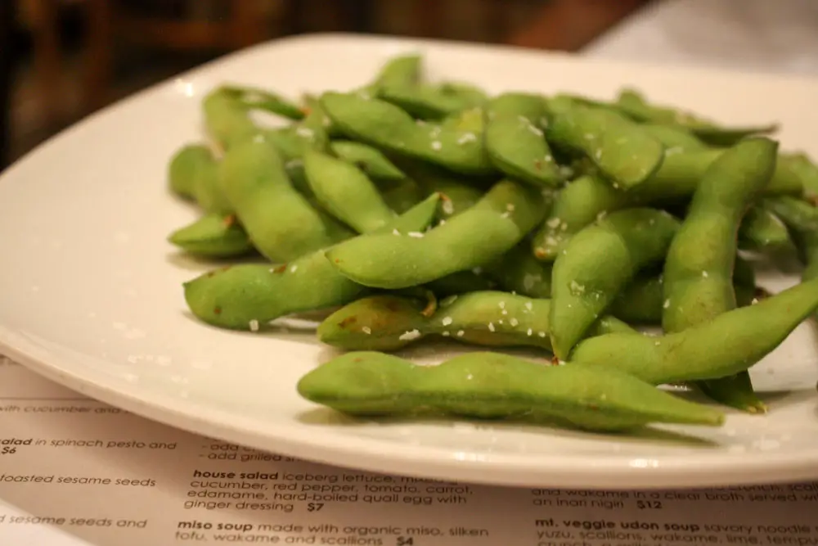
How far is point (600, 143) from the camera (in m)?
0.24
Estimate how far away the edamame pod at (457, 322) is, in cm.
21.8
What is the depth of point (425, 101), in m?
0.27
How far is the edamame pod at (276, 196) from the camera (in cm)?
24.3
